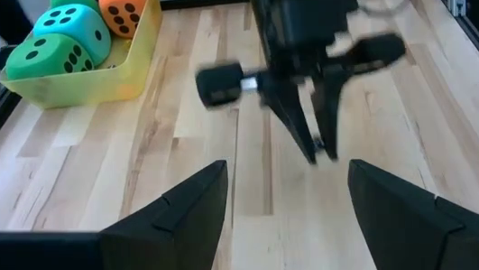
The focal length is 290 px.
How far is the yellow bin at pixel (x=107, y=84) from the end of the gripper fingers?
About 386 mm

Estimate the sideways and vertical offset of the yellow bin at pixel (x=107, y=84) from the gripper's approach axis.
231 mm to the left, 39 mm down

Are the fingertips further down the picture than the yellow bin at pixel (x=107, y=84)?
Yes

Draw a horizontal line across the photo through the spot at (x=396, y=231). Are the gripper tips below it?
No

